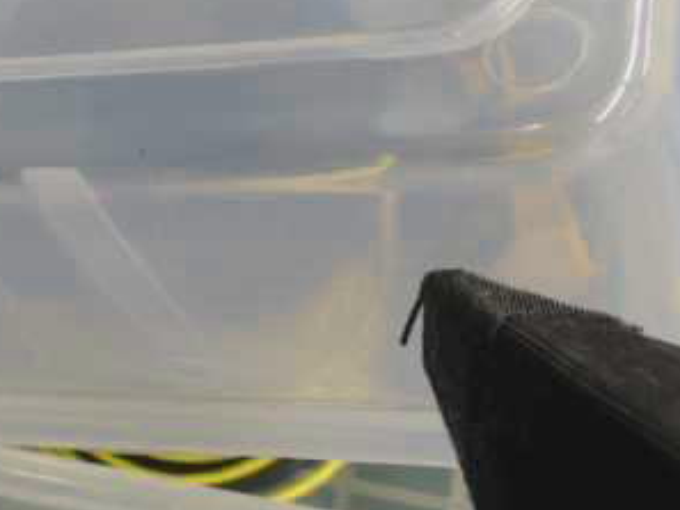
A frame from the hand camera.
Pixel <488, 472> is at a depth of 0.146 meters.
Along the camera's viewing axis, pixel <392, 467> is 0.321 meters out.
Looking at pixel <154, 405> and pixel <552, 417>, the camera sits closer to pixel <552, 417>.
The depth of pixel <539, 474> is 0.140 meters.
